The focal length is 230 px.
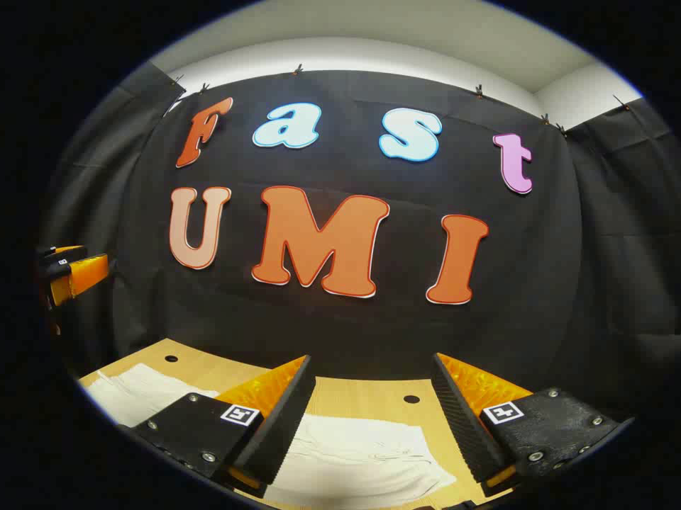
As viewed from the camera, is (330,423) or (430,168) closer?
(330,423)

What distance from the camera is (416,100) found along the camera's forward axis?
0.563 metres

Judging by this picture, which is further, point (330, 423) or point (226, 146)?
point (226, 146)

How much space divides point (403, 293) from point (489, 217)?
0.384 m

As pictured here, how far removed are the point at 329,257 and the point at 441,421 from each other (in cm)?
62.8

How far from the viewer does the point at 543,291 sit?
588 millimetres

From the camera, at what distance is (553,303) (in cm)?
59.4

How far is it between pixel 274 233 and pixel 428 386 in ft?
2.529

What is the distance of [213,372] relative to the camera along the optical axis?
21.93 inches

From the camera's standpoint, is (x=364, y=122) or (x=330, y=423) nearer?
(x=330, y=423)

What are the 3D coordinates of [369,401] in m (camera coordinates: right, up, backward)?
(0.070, -0.500, -0.548)

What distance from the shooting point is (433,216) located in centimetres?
57.9

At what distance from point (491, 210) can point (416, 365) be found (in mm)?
632

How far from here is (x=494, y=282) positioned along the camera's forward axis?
0.598m

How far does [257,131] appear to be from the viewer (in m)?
0.587

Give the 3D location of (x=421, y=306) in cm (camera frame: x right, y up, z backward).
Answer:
(23.3, -17.0, -61.2)

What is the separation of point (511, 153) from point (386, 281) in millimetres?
693

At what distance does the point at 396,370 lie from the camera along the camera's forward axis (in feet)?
2.155

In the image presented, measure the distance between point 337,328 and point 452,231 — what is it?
0.458m

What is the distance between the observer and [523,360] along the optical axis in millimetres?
636

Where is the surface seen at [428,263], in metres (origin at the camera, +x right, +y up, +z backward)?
(0.244, -0.027, -0.596)
